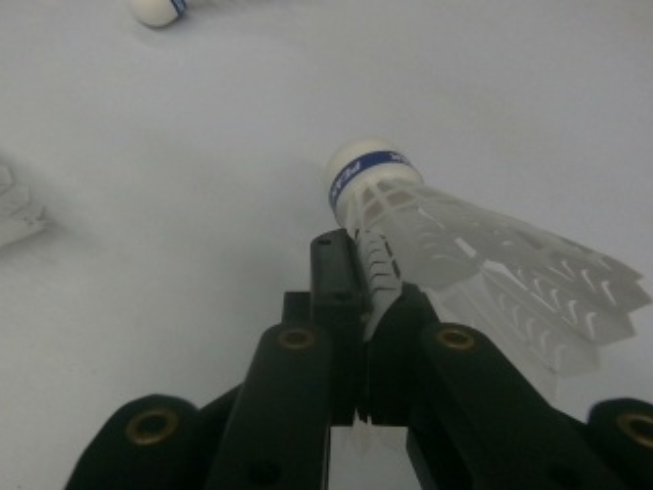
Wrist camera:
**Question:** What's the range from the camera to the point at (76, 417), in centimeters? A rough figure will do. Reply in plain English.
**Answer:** Measured from the camera, the point at (76, 417) is 15 centimeters away.

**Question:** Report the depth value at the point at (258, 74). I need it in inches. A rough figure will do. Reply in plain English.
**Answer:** The distance from the camera to the point at (258, 74) is 9 inches.

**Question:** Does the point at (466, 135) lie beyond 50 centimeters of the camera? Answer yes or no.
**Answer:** No.

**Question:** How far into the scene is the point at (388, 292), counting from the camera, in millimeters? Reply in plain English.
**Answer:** The estimated depth of the point at (388, 292) from the camera is 85 millimeters.

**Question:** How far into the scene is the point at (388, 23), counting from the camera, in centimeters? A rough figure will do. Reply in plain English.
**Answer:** Measured from the camera, the point at (388, 23) is 25 centimeters away.

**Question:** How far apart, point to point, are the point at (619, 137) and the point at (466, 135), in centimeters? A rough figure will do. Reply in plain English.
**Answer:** The distance separating the point at (619, 137) and the point at (466, 135) is roughly 8 centimeters.

